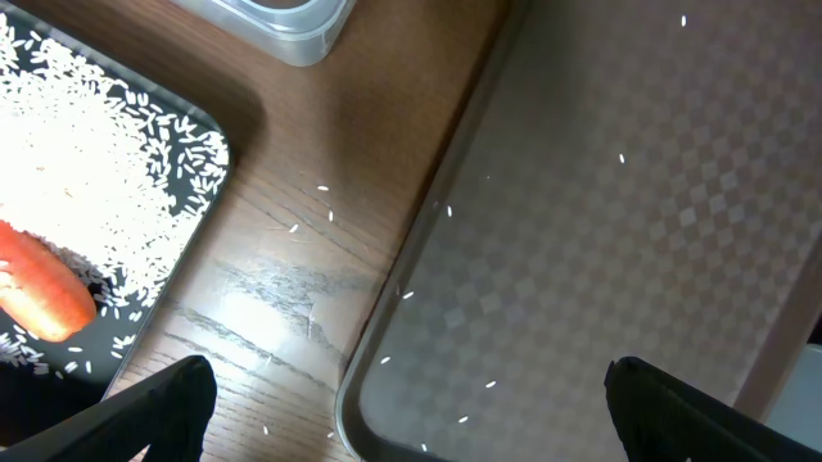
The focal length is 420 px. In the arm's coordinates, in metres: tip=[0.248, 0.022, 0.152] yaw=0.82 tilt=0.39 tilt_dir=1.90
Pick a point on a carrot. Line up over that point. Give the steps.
Carrot: pixel (45, 289)
Spot straight below the gripper: (361, 258)
Gap right in the image ≈ -0.159 m
Gap up in the image ≈ -0.009 m
Image right, in the arm's axes = (cos(yaw), sin(yaw)) = (cos(0.82), sin(0.82)) = (0.682, 0.731)
Image up, in the arm's axes = (-sin(yaw), cos(yaw)) = (-0.731, 0.682)
Move = gap right × image right + gap up × image up = -0.159 × (0.682, 0.731) + (-0.009) × (-0.731, 0.682) = (-0.102, -0.122) m
New position = tip + move = (0.248, 0.022) + (-0.102, -0.122) = (0.146, -0.100) m
Length of the move = √((-0.102)² + (-0.122)²) = 0.159 m
Lined up before moving (within 0.02 m)? 0.159 ≥ 0.02, so no
